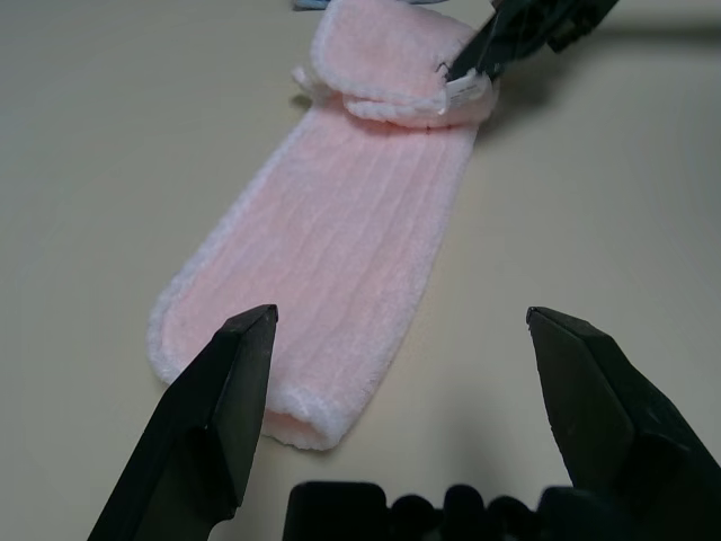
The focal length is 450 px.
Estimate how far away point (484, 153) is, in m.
0.282
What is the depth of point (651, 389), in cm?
8.2
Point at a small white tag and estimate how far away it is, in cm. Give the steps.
Pixel: (466, 89)
Endpoints: (446, 99), (486, 77)
Size in the image = sqrt((486 - 446)^2 + (99 - 77)^2) = 46 px
True size ≈ 2.6 cm
Distance from the camera = focal length * true size / size in the image = 450 * 2.6 / 46 = 25.4 cm
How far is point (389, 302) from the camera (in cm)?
20.4
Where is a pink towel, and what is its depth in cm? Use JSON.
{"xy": [331, 236], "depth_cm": 23.3}
